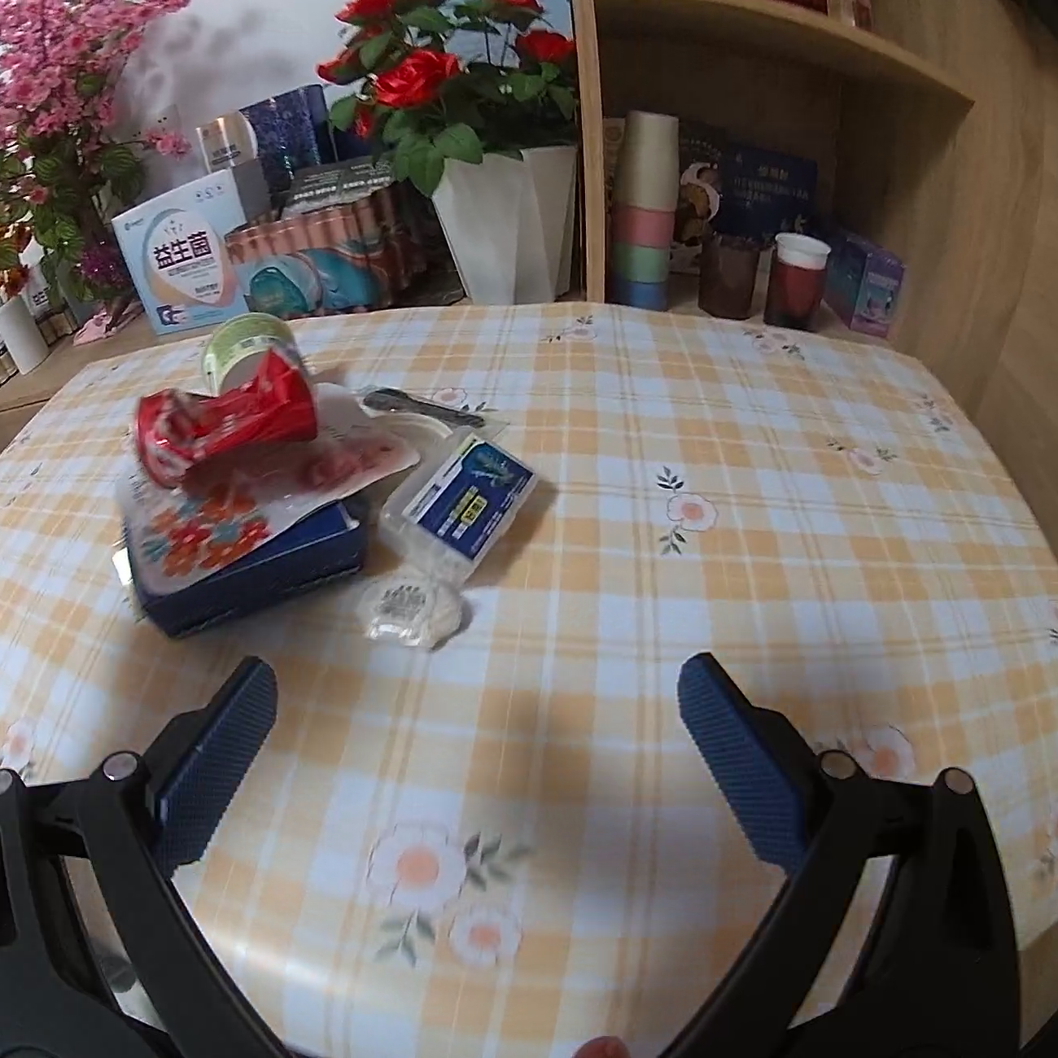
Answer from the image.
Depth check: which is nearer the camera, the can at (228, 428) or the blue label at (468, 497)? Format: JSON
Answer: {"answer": "can"}
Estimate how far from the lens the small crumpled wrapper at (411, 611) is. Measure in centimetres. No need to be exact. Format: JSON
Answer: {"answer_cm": 23}
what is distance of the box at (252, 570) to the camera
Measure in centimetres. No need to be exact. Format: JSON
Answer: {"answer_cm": 22}
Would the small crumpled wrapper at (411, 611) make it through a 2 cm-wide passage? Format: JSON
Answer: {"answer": false}
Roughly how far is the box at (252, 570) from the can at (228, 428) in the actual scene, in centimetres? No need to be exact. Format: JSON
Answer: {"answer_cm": 7}
